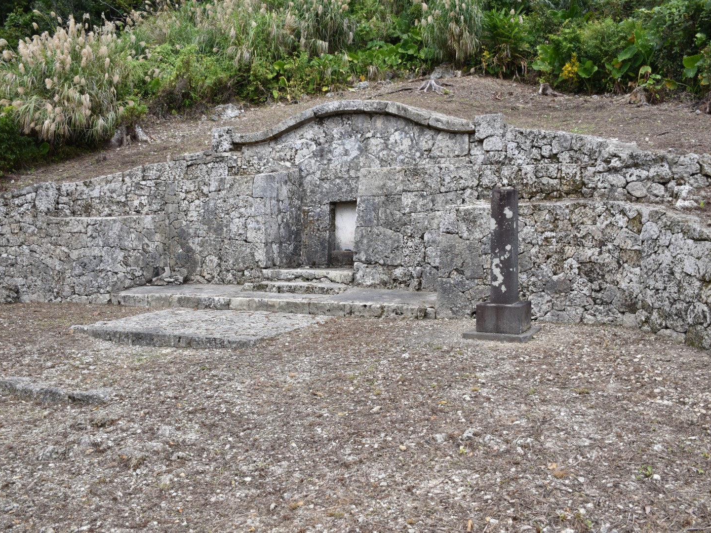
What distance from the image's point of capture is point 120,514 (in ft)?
11.5

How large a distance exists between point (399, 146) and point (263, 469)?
6438 millimetres

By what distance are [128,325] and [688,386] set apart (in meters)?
5.90

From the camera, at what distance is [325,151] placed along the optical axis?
988 cm

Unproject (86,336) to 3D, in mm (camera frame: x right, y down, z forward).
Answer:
(-3204, 832, 7196)

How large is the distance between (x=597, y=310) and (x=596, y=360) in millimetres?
1383

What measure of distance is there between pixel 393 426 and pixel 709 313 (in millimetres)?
2902

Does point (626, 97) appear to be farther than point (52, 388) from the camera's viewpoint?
Yes

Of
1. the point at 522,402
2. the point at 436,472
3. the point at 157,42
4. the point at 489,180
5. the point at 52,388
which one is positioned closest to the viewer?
the point at 436,472

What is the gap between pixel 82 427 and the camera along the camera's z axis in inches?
179

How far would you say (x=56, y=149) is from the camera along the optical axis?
12240 mm

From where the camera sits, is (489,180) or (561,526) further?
(489,180)

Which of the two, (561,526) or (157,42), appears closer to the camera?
(561,526)

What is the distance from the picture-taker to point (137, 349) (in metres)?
6.60

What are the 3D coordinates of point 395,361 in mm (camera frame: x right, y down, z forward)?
(356, 849, 5463)

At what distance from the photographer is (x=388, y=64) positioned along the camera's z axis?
13.5 m

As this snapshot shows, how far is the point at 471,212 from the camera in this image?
273 inches

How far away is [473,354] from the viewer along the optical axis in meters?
5.50

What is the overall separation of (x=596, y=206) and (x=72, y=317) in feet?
22.2

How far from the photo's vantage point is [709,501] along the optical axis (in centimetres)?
319

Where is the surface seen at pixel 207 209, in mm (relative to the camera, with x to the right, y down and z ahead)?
(-2470, -961, 10113)

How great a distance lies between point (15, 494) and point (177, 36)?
13960mm

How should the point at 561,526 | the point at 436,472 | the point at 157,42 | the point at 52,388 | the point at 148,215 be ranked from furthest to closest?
the point at 157,42
the point at 148,215
the point at 52,388
the point at 436,472
the point at 561,526
